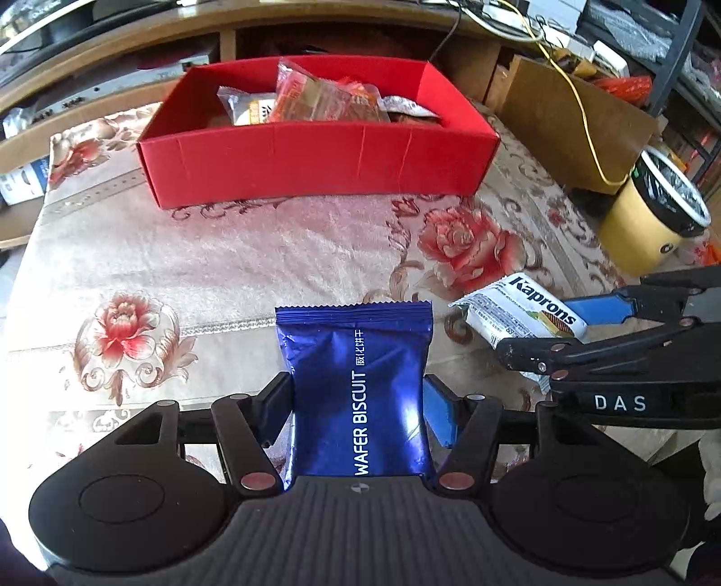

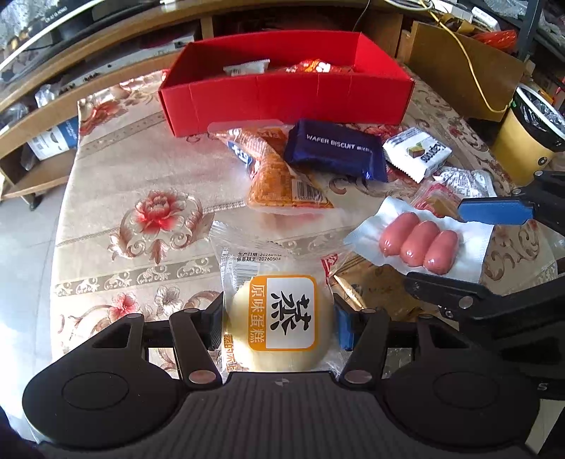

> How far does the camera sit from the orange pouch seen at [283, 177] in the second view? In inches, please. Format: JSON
{"value_in": 8.1}
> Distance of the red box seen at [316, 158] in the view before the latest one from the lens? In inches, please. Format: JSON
{"value_in": 8.9}
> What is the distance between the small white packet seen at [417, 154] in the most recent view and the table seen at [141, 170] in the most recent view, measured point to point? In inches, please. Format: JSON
{"value_in": 11.7}
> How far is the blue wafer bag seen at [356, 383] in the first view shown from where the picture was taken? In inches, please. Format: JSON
{"value_in": 5.7}
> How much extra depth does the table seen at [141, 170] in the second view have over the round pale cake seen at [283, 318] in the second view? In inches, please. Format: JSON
{"value_in": 5.7}
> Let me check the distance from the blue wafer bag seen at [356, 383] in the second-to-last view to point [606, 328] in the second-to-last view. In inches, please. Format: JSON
{"value_in": 9.2}
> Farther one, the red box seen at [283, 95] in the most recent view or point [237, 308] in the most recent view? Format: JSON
{"value": "red box seen at [283, 95] in the most recent view"}
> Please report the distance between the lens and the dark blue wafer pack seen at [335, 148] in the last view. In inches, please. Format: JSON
{"value_in": 9.9}
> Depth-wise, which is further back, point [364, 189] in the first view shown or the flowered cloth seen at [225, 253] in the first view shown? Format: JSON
{"value": "point [364, 189] in the first view shown"}
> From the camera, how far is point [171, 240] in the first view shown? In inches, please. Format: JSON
{"value_in": 8.8}
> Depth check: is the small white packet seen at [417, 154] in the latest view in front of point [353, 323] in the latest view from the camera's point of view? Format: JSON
{"value": false}
